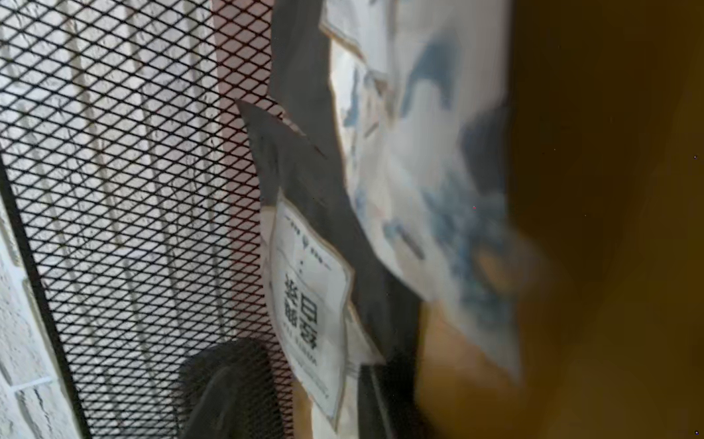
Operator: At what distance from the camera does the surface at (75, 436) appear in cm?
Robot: 56.9 cm
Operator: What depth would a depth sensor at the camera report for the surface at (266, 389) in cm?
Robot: 33.3 cm
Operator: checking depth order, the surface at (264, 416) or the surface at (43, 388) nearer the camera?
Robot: the surface at (264, 416)
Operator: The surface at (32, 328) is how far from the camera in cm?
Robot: 45.6 cm
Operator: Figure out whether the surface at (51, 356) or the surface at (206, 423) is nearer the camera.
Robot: the surface at (206, 423)
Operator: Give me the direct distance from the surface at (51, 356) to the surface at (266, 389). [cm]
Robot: 31.0 cm
